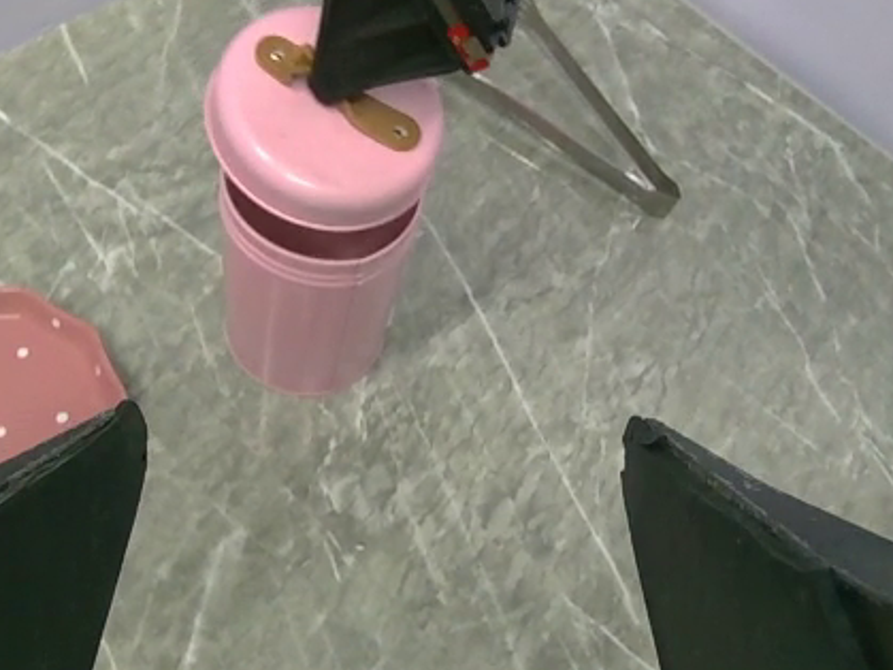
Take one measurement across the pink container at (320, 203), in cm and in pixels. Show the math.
Real span ~ 9.6 cm
Edges: (222, 179), (413, 232)
Span in the image = sqrt((413 - 222)**2 + (232 - 179)**2) = 198 px
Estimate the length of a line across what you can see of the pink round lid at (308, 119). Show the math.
Real span ~ 10.4 cm
Edges: (220, 65), (423, 190)
Span in the image = sqrt((423 - 220)**2 + (190 - 65)**2) = 238 px
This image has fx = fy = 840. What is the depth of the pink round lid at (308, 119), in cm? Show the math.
Depth = focal length * real span / span in the image = 840 * 10.4 / 238 = 36.7 cm
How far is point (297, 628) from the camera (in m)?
0.47
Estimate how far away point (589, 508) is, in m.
0.53
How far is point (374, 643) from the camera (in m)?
0.47
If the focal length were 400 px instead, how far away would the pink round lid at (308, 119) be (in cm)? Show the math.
Depth = focal length * real span / span in the image = 400 * 10.4 / 238 = 17.5 cm
